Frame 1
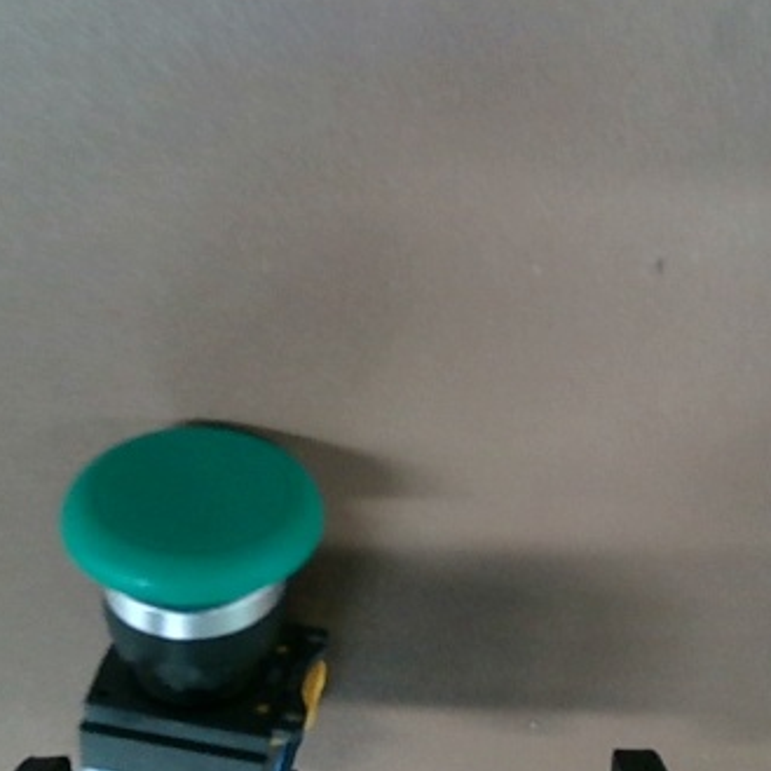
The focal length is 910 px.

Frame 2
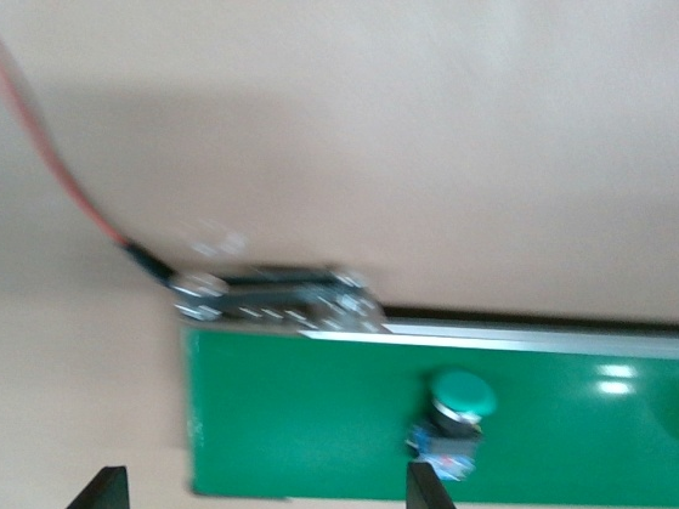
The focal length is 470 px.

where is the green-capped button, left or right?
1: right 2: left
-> 1
